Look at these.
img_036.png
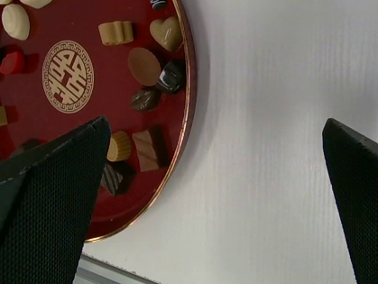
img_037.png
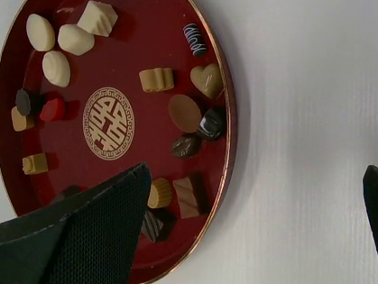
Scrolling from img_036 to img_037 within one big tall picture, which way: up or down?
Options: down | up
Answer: up
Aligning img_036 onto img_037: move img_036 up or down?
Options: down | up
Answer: down
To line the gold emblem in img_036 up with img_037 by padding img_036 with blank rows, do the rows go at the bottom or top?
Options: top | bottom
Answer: top
